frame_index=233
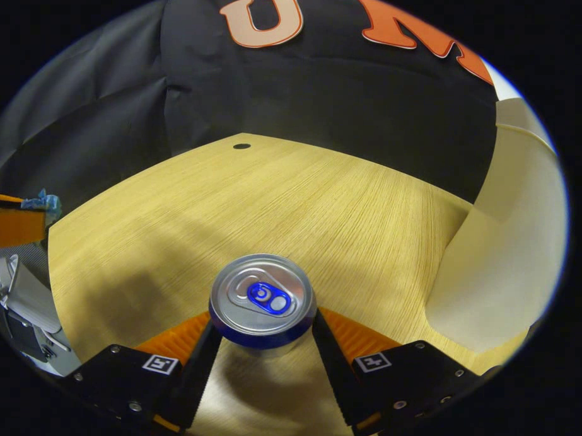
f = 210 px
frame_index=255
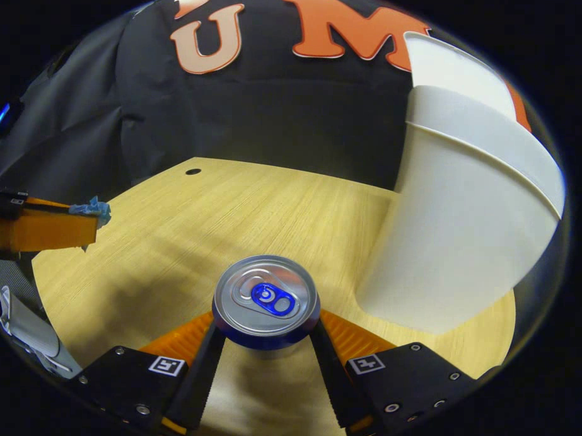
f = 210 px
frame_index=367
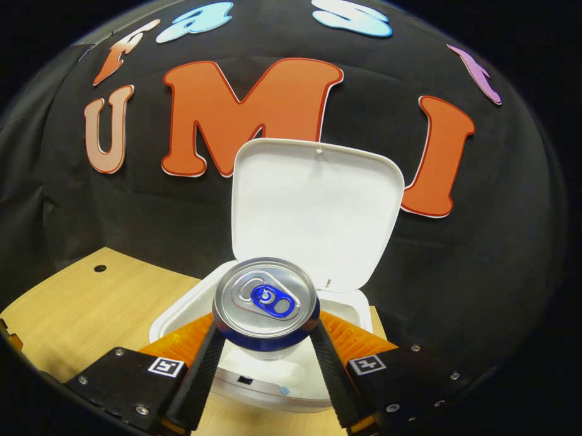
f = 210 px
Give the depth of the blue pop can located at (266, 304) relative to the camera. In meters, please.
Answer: 0.100
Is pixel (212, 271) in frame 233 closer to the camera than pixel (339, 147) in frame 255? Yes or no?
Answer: yes
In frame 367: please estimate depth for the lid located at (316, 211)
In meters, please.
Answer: 0.209
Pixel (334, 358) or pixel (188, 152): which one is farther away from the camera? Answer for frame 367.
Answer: pixel (188, 152)
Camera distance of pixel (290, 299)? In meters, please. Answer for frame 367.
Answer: 0.103
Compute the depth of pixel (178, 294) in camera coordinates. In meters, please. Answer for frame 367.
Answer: 0.476
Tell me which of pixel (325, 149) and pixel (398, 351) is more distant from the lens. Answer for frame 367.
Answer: pixel (325, 149)
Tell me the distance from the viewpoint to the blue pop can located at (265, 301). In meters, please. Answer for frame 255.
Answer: 0.101
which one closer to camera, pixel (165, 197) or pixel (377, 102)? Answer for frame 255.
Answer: pixel (377, 102)
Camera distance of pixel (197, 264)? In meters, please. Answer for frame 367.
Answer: 0.525
